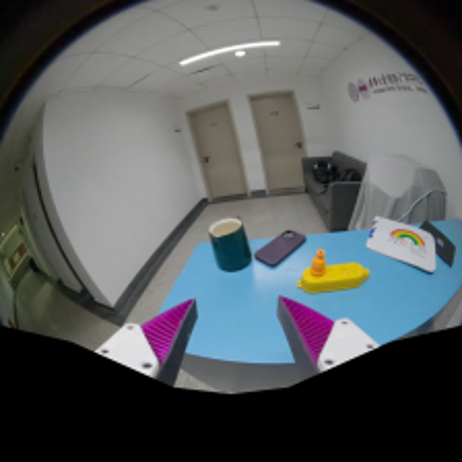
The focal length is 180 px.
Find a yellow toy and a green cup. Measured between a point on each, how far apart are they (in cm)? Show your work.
Yellow toy: pixel (337, 273), depth ~ 34.0 cm
Green cup: pixel (227, 242), depth ~ 43.6 cm
Offset in the image plane ~ 25.0 cm
Depth offset = 43.6 - 34.0 = 9.6 cm
Straight-line distance = sqrt(offset in the image plane**2 + depth offset**2) = sqrt(25.0**2 + 9.6**2) = 26.8 cm
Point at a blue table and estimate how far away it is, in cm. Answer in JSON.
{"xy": [248, 289], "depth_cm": 40.8}
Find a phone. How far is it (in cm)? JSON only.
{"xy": [281, 248], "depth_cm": 50.1}
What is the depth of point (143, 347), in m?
0.073
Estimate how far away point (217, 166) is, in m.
3.636
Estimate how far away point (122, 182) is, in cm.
177.4
